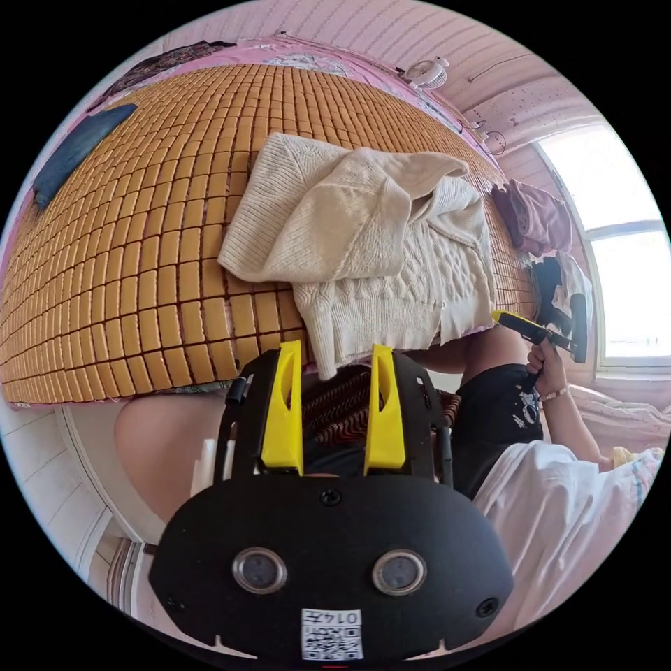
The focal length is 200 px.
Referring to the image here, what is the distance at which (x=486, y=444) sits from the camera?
0.25m

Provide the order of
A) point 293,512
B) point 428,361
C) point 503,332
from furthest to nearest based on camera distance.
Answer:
1. point 428,361
2. point 503,332
3. point 293,512

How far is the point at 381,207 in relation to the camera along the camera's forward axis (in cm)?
16.3

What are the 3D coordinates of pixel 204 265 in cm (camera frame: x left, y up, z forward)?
(13.3, 7.7, 16.3)

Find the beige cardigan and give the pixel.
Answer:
(363, 244)

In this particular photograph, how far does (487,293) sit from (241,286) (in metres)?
0.43

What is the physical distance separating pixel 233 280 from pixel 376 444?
0.618 feet

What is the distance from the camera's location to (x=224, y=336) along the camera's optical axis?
6.83 inches

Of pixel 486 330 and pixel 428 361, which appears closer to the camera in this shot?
pixel 486 330

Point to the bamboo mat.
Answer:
(126, 265)

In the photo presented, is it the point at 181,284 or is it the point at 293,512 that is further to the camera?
the point at 181,284

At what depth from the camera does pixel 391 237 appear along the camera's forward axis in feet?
0.57

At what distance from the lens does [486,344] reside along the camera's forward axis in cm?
41.9

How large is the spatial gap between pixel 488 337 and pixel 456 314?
0.23 meters

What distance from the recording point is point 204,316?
0.17 m

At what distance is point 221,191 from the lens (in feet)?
0.55

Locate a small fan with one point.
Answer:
(426, 73)

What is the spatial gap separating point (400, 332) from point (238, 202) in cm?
25.7

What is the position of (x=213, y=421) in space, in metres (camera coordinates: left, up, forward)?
(0.135, -0.087, 0.181)

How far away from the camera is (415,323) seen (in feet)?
0.85
